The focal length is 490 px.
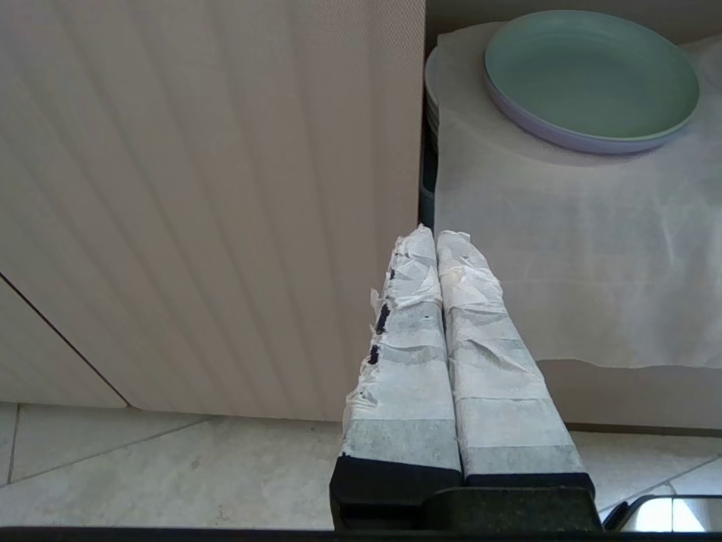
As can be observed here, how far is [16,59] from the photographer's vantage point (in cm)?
30.7

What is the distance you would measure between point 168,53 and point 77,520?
0.677 meters

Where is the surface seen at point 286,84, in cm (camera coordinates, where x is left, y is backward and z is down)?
(4.4, -29.8, -11.2)

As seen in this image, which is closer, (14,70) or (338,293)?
(14,70)

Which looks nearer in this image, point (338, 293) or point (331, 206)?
point (331, 206)

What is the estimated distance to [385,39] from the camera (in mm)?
270

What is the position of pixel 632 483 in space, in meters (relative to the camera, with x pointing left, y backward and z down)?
(-0.385, -0.658, 0.301)

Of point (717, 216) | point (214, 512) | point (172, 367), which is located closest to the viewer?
point (717, 216)

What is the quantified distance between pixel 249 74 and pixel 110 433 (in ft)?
2.192

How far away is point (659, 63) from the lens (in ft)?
1.487

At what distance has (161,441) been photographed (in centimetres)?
74.8

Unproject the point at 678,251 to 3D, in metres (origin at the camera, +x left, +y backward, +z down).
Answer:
(-0.267, -0.392, -0.016)

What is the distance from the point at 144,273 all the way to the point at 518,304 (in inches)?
13.59

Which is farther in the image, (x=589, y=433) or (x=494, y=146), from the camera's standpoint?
(x=589, y=433)

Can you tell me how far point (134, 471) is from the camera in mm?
723

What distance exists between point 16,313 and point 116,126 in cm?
31.7

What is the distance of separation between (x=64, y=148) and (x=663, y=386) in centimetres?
64.6

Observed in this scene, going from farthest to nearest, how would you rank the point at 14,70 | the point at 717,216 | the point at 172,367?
1. the point at 172,367
2. the point at 717,216
3. the point at 14,70

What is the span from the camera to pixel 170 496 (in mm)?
697

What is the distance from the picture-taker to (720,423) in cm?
62.6

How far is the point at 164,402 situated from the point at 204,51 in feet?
1.732

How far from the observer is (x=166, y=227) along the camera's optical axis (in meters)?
0.408

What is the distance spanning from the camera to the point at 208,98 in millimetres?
311
